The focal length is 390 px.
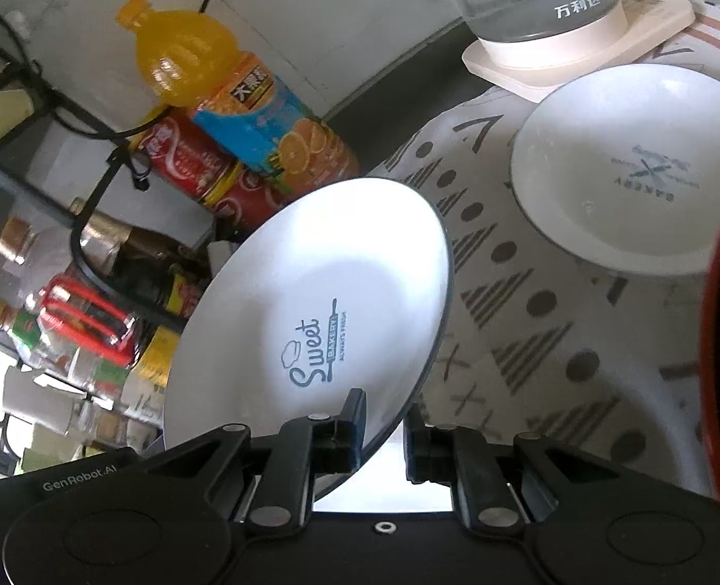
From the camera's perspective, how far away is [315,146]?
329mm

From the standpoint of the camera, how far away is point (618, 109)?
0.197 meters

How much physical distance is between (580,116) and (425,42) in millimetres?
218

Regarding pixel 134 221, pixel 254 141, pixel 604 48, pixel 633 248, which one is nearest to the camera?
pixel 633 248

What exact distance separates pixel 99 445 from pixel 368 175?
44.1 cm

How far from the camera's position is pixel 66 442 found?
36.8 centimetres

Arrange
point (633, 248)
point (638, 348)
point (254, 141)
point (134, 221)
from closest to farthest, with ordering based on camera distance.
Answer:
point (638, 348) < point (633, 248) < point (254, 141) < point (134, 221)

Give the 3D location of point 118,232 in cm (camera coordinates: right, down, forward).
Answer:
(-22.9, -5.9, 31.2)

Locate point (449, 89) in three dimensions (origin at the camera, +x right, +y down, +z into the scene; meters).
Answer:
(0.085, -0.201, 0.339)

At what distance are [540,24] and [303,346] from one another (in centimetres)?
27.5

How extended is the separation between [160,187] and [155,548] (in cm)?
39.6

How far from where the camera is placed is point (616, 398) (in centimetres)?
14.4

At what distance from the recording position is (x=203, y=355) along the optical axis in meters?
0.217

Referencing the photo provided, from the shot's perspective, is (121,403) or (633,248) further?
(121,403)

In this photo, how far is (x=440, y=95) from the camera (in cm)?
34.3

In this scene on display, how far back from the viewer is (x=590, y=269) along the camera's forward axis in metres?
0.181

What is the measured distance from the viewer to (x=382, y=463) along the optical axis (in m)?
0.189

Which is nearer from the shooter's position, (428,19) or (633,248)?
(633,248)

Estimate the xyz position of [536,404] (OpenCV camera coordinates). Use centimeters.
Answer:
(8.5, 5.4, 16.8)

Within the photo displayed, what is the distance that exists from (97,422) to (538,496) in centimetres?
44.7

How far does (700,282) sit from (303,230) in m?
0.215

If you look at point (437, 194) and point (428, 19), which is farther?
point (428, 19)

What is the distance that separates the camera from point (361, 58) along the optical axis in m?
0.355
